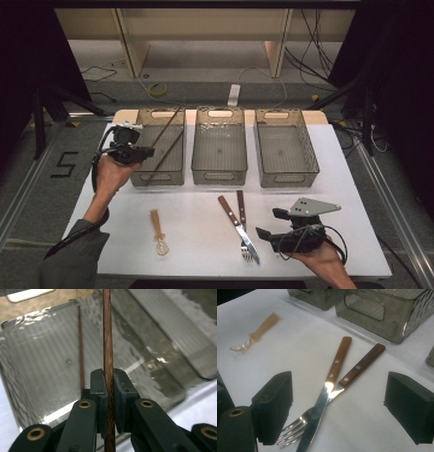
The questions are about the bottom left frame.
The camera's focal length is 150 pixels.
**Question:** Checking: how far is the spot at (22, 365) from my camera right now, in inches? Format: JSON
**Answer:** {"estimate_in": 8.5}

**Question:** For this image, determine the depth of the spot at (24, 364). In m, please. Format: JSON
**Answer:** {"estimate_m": 0.217}

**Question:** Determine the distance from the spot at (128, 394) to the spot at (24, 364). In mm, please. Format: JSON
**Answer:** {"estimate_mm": 200}

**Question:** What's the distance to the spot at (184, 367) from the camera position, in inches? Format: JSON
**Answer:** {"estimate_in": 7.0}

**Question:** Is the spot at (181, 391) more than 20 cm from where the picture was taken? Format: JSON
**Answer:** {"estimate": true}

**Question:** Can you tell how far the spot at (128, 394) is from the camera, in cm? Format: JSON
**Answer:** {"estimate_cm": 7.6}

